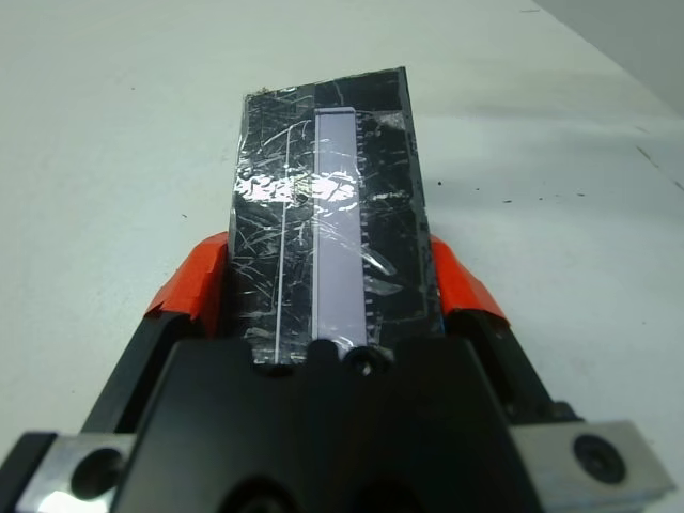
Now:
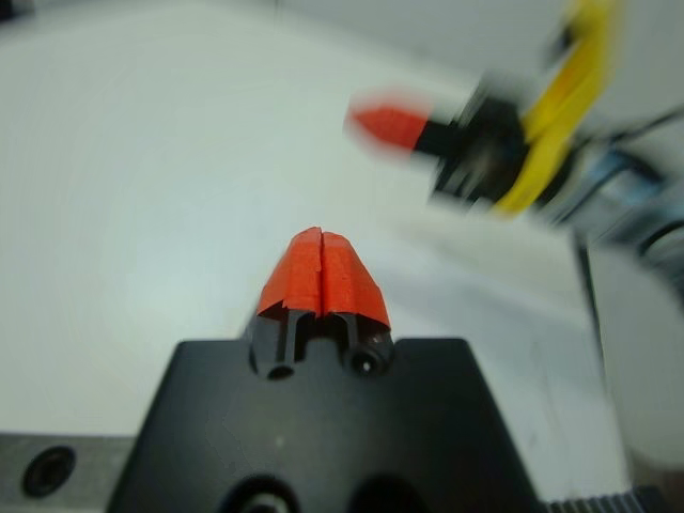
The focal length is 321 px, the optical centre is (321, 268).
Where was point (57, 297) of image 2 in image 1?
out of view
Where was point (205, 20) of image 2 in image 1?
out of view
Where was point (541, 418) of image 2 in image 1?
out of view
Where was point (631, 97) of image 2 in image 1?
out of view
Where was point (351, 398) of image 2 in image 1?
on the gripper
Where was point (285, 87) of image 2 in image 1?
out of view
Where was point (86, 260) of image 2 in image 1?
out of view
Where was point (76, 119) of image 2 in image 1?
out of view
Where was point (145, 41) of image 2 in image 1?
out of view
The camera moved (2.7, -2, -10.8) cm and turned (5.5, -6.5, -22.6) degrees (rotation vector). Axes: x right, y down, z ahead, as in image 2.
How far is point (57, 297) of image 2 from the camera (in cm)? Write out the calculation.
Same point in image 1: out of view, so can't triangulate
Depth by eye ≈ 19.8 cm
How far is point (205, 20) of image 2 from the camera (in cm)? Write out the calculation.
Same point in image 1: out of view, so can't triangulate
Depth by eye ≈ 55.3 cm
